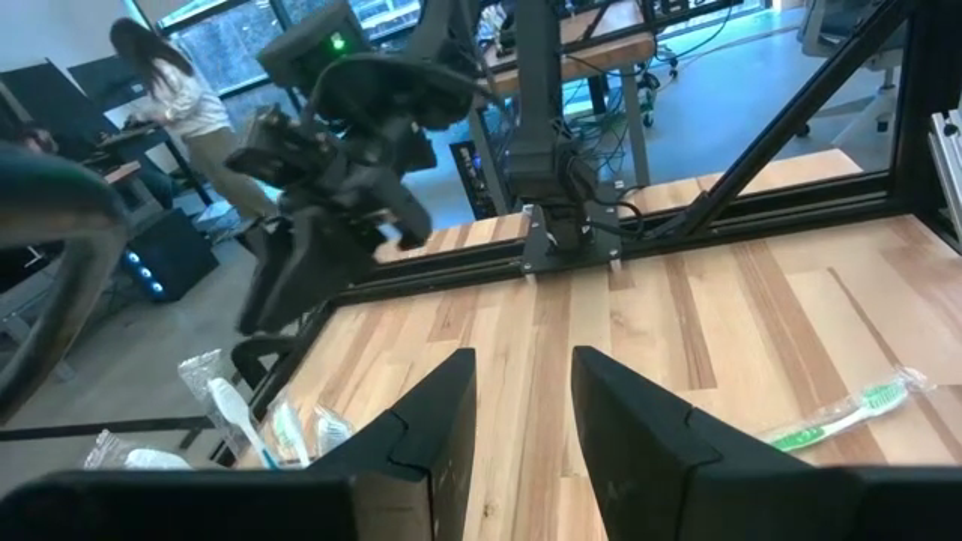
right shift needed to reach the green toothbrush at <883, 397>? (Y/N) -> Y
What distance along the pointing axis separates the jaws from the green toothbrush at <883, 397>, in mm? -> 208 millimetres in the pointing direction.
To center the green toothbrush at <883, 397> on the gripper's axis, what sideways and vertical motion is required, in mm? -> Move the gripper 284 millimetres to the right and 151 millimetres down.
